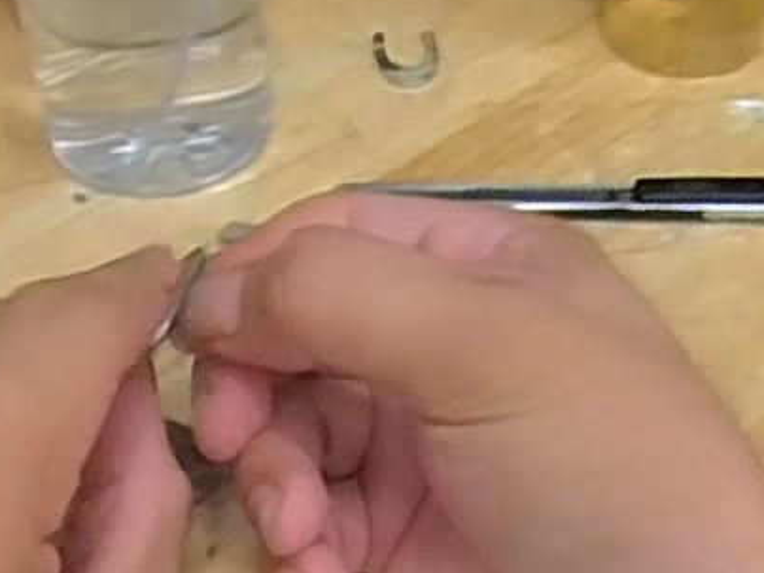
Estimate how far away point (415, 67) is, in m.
0.396
